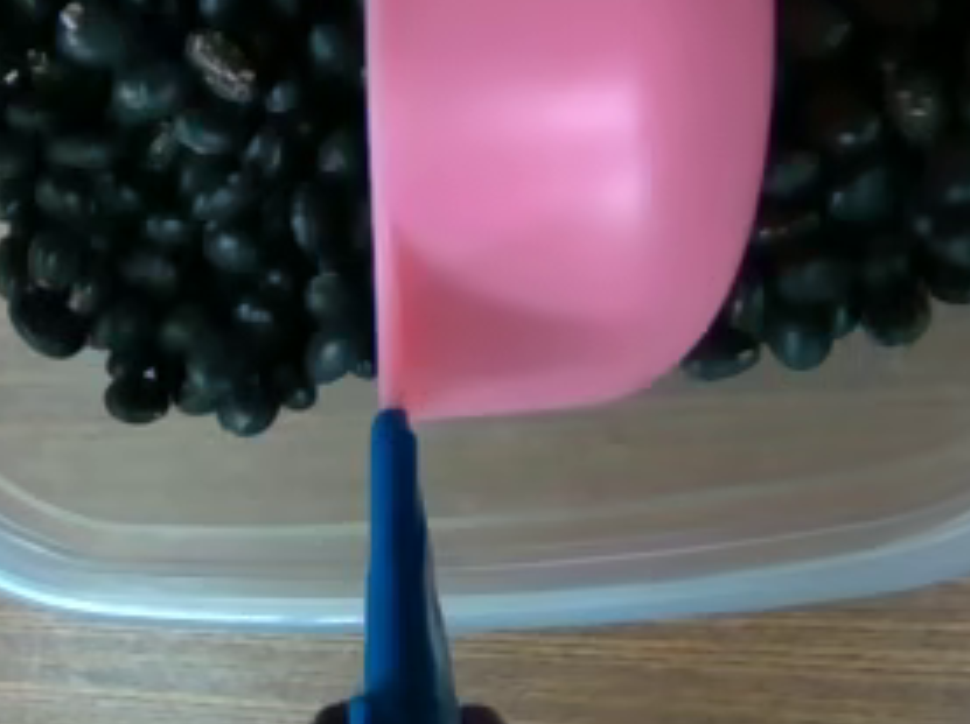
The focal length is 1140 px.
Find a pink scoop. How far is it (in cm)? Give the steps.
Pixel: (572, 1)
Endpoints: (369, 68), (772, 68)
Span in the image = 772 - 369 = 403 px
True span ≈ 3.9 cm
Depth = focal length × true span / span in the image = 1140 × 3.9 / 403 = 11.0 cm
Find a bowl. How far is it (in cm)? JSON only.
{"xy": [758, 491], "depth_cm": 19.4}
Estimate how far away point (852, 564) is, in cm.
11.4
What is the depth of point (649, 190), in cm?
11.0
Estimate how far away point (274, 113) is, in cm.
14.8
